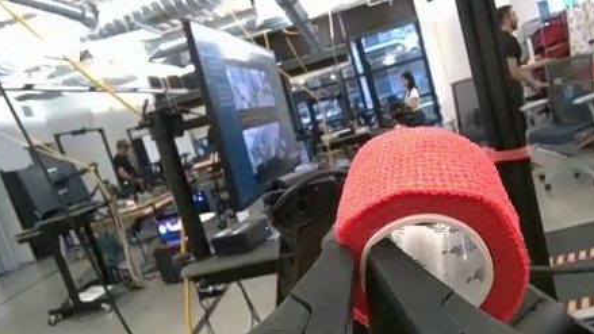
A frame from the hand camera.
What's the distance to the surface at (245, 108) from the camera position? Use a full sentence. The surface at (245, 108) is at a depth of 113.6 cm.
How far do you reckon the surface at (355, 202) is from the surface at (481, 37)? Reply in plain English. Straight-line distance, the surface at (355, 202) to the surface at (481, 37): 49.2 cm.
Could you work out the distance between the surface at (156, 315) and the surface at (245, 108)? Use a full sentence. Between the surface at (156, 315) and the surface at (245, 108), the distance is 297.4 cm.
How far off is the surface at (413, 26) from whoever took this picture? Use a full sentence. The distance between the lens and the surface at (413, 26) is 509.4 cm.
